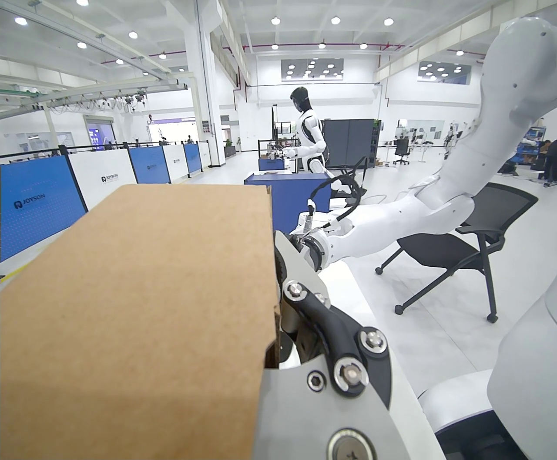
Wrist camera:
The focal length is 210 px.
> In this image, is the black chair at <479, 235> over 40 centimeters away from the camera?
yes
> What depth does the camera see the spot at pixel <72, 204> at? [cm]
That's 275.2 centimeters.
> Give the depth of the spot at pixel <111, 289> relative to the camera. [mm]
Somewhere near 67 millimeters.
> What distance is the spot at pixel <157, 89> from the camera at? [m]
That's 5.886 meters.
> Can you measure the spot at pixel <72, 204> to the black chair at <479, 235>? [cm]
approx 426.0 centimeters
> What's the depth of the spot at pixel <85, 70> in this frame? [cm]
Roughly 502.2 centimeters.
